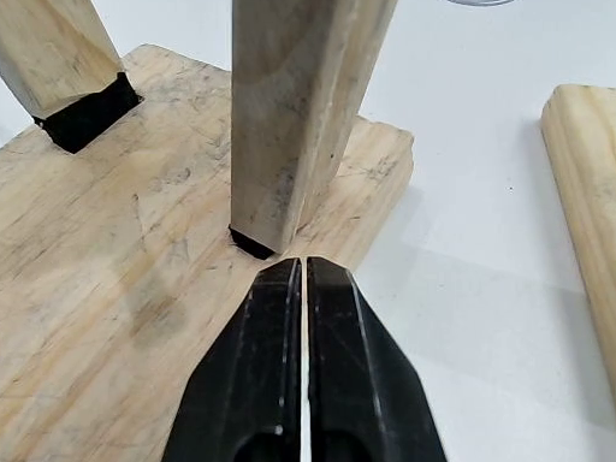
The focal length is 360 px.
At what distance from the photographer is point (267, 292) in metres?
0.082

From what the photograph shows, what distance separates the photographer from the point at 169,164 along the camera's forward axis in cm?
13.8

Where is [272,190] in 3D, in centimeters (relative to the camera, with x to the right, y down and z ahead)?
(-0.9, -1.0, 9.4)

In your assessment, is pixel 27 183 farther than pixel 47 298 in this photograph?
Yes

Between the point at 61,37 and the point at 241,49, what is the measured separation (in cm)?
9.0

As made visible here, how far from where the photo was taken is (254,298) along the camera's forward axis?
80mm

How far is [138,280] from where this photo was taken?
0.111 meters

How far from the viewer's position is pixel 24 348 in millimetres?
101

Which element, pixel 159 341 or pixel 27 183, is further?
pixel 27 183

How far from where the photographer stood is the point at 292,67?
69 mm

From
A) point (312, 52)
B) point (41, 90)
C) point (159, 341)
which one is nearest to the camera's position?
point (312, 52)

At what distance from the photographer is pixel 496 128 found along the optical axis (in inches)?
6.86

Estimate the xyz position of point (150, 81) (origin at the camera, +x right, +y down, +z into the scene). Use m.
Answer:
(-0.070, -0.067, 0.168)

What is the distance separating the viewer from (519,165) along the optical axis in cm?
16.2

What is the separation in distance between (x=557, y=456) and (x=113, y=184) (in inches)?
6.57

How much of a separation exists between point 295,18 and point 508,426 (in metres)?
0.121

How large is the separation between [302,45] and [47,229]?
11.0 cm

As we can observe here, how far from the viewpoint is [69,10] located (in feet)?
0.400

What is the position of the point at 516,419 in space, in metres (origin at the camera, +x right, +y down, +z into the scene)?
(0.063, 0.057, 0.108)

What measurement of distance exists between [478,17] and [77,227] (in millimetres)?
242

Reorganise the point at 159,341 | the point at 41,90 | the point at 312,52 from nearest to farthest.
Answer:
1. the point at 312,52
2. the point at 159,341
3. the point at 41,90

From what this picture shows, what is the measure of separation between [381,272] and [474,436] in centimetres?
5.9

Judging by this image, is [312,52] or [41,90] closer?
[312,52]
